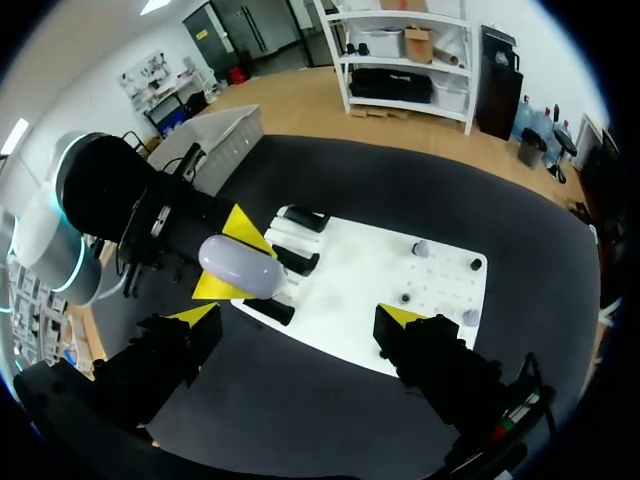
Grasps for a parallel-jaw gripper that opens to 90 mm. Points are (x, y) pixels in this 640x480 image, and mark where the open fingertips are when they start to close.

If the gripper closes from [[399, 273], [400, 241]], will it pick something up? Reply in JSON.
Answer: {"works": false, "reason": "slips"}

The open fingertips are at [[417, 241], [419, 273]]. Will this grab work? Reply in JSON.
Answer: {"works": true}

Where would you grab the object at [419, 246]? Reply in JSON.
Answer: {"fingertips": [[404, 250], [433, 265]]}

